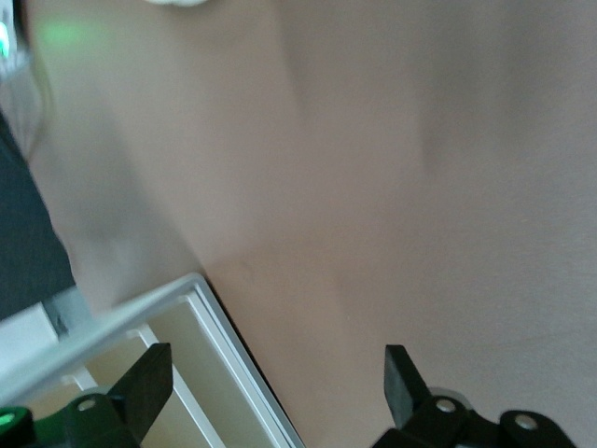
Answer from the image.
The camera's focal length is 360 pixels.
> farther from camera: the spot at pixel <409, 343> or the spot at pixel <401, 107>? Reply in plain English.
Of the spot at pixel <409, 343> and the spot at pixel <401, 107>, the one farther from the camera is the spot at pixel <409, 343>.
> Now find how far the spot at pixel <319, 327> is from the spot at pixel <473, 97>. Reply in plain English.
Measured in 3D, the distance from the spot at pixel <473, 97> to the spot at pixel <319, 327> is 24.3 centimeters.
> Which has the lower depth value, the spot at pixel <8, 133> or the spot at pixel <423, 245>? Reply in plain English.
Between the spot at pixel <8, 133> and the spot at pixel <423, 245>, the one that comes first in depth is the spot at pixel <423, 245>.
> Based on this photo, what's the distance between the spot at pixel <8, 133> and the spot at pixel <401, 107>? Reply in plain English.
The spot at pixel <8, 133> and the spot at pixel <401, 107> sit about 70.3 centimeters from each other.
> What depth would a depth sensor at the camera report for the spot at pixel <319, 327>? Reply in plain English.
The spot at pixel <319, 327> sits 35.5 centimeters from the camera.
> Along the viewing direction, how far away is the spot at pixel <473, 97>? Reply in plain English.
The camera is separated from the spot at pixel <473, 97> by 20.4 centimeters.
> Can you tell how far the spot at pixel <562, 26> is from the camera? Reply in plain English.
Looking through the camera, the spot at pixel <562, 26> is about 17.1 centimeters away.
